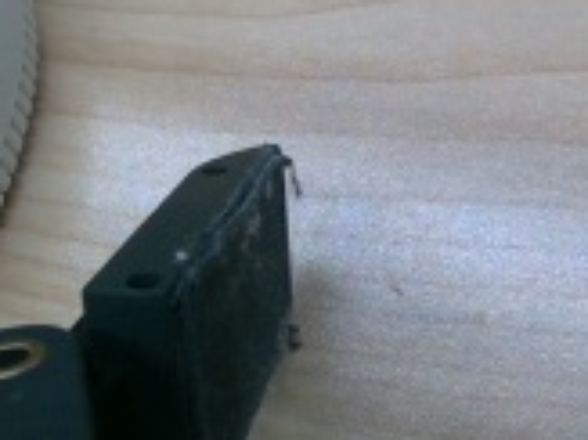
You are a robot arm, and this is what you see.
Need depth of pixel (344, 128) from the camera.
=> It's roughly 119 mm from the lens.
Is pixel (409, 128) more distant from the camera than 60 mm? Reply YES or NO.
=> YES.
How far away from the viewer does pixel (503, 113) sit?
=> Close to 116 mm.
From this vantage point, how far off is pixel (164, 9)?
=> Pixel (164, 9) sits about 135 mm away.
Find the real distance, not the image one, between pixel (164, 9) and pixel (294, 77).
=> I get 27 mm.
How far is pixel (575, 81) from me, looking through this camera?
=> Around 116 mm.
